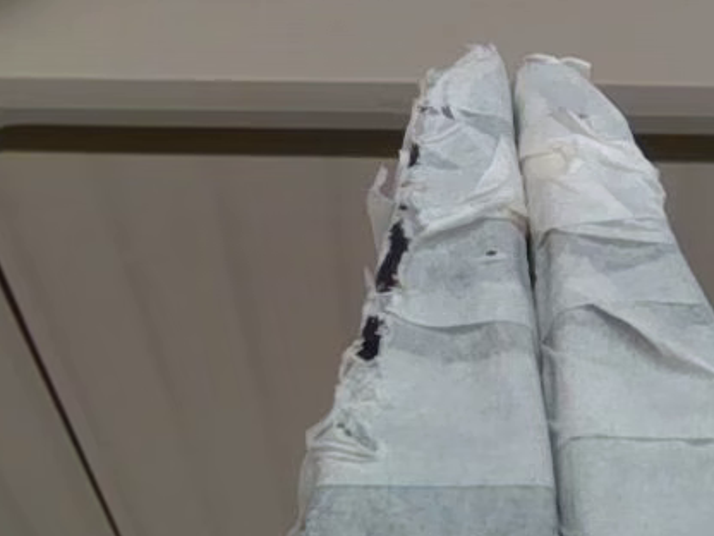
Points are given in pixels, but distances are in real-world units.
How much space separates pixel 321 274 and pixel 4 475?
0.835 ft

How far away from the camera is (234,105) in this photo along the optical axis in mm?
406

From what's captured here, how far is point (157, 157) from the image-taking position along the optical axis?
427mm

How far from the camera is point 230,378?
53.9cm

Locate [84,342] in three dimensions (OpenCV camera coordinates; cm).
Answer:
(-12.3, 3.3, 52.6)

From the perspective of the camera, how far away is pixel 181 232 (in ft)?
1.510

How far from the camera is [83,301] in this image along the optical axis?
502 millimetres

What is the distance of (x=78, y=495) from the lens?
637mm

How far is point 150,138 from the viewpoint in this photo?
42.8cm

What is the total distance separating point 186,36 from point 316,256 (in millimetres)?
106

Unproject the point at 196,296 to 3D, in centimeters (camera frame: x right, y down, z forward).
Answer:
(-6.8, 1.1, 49.2)

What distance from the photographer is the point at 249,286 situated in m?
0.485

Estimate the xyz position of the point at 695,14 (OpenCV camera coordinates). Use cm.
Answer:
(12.8, -9.6, 41.0)

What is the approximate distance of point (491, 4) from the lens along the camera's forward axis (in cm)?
42.1
